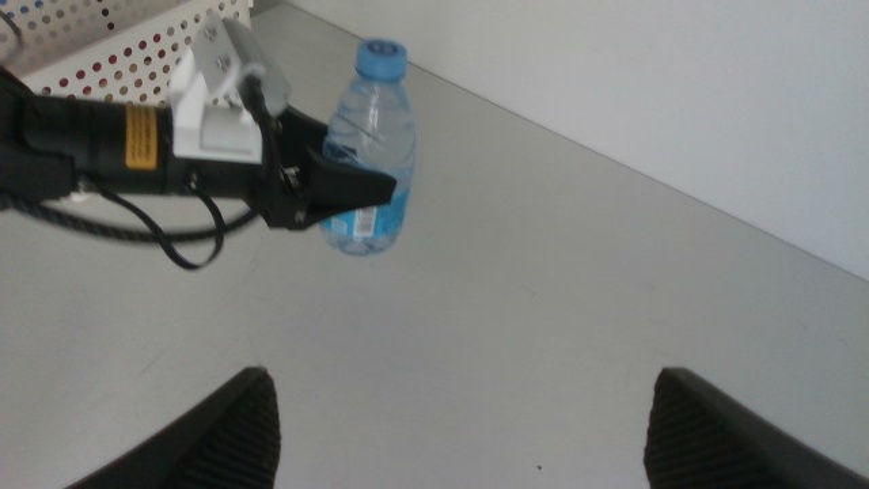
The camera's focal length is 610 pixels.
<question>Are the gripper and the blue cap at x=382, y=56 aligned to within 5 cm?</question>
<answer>nope</answer>
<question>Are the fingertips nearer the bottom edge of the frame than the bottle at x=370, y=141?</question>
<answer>yep</answer>
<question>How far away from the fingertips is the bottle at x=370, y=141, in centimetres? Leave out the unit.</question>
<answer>31.0</answer>
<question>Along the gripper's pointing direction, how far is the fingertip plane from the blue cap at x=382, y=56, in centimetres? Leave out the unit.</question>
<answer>30.2</answer>
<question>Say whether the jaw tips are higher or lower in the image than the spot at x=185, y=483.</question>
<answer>higher</answer>
